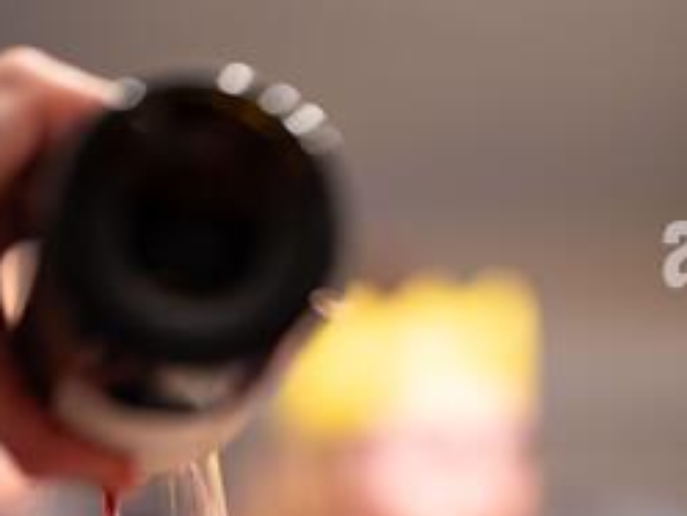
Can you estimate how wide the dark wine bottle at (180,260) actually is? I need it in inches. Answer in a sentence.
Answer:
The estimated width of the dark wine bottle at (180,260) is 2.9 inches.
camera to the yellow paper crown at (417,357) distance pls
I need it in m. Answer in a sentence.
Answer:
In camera coordinates, the yellow paper crown at (417,357) has a depth of 2.543 metres.
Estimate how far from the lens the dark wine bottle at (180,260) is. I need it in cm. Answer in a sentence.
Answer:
The camera sees the dark wine bottle at (180,260) at a depth of 92.2 centimetres.
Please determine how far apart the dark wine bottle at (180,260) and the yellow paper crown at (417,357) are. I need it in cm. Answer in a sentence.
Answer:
Measured in 3D, the distance from the dark wine bottle at (180,260) to the yellow paper crown at (417,357) is 162.9 centimetres.
